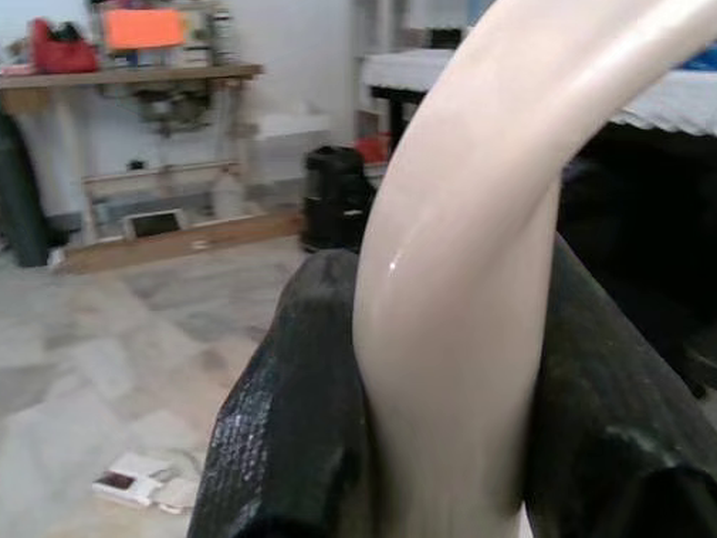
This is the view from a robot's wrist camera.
[INFO] the spot at x=386, y=531-to-spot at x=102, y=493 depth gap: 1053 millimetres
[INFO] the spot at x=544, y=134 / the spot at x=386, y=531 distance: 57 millimetres
[INFO] the spot at x=503, y=423 z-depth: 65 millimetres
[INFO] range to the spot at x=544, y=134: 81 millimetres
[INFO] the spot at x=372, y=349 depth estimate: 62 millimetres
